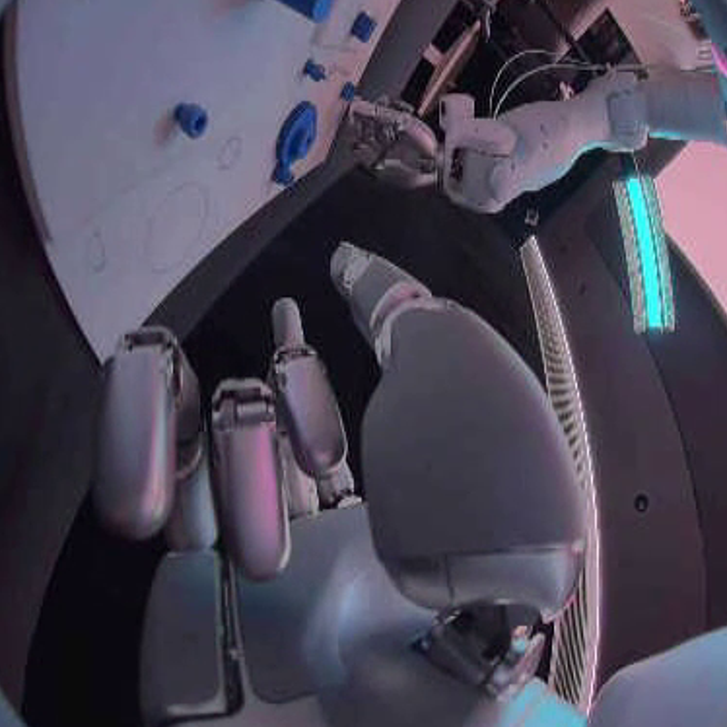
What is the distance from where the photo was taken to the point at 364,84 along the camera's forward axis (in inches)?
12.63

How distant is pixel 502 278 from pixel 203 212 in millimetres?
2087

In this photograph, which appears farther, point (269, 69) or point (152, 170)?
point (269, 69)

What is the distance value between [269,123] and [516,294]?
2171 millimetres

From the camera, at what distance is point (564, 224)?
1956 millimetres

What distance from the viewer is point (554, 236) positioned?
2.052 metres

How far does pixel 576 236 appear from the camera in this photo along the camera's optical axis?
70.07 inches

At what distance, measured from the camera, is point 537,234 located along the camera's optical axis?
226.1cm

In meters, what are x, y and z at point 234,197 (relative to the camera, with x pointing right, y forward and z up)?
(-0.124, 0.215, 0.127)

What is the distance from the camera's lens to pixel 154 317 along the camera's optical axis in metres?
0.203

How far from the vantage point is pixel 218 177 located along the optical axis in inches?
6.81

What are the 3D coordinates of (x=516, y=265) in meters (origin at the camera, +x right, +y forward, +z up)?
(1.411, 2.137, 0.718)

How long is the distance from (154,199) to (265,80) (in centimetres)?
10.6

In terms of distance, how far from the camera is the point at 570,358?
59.20 inches

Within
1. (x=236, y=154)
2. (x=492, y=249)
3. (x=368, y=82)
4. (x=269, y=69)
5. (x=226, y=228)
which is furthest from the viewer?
(x=492, y=249)

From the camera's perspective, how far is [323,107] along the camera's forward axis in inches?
10.35

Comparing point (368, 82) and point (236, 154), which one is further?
point (368, 82)

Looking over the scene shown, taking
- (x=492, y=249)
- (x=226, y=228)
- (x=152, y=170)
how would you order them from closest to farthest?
(x=152, y=170) < (x=226, y=228) < (x=492, y=249)

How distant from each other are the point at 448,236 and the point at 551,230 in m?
1.508

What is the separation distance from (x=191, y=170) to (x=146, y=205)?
0.039 meters

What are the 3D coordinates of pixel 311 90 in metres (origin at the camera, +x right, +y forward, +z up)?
(-0.053, 0.212, 0.225)

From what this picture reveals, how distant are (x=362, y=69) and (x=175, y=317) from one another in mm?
352

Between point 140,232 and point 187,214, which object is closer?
point 140,232
